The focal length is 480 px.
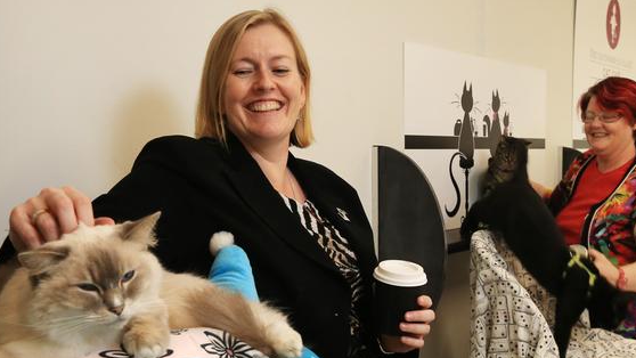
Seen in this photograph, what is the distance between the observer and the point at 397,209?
158 cm

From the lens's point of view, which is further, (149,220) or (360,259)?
(360,259)

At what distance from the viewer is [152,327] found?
1.58ft

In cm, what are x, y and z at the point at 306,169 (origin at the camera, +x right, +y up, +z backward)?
(-3, 2, -113)

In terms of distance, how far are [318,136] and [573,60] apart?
1.88 metres

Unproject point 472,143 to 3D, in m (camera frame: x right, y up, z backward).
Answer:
(0.65, 0.15, -2.02)

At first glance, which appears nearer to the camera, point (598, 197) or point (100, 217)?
point (100, 217)

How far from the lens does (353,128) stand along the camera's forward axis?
1.57 metres

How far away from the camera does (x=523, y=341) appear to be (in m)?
1.24

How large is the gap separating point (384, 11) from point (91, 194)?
3.63ft

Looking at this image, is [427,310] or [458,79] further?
[458,79]

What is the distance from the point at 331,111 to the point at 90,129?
71 cm

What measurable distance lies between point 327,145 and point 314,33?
0.33 meters

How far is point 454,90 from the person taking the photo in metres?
1.91

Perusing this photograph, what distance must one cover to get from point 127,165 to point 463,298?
1.60 meters

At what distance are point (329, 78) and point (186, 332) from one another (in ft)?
3.60

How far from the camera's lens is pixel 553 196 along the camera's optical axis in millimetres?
1938

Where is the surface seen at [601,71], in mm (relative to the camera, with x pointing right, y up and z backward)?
(1701, 647, -2845)

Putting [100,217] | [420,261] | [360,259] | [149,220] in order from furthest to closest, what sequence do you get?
1. [420,261]
2. [360,259]
3. [100,217]
4. [149,220]

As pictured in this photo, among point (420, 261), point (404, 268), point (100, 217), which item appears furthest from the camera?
point (420, 261)

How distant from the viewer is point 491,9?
2.10 metres

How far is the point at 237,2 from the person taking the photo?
4.09ft

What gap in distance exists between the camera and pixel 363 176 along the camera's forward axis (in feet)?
5.26
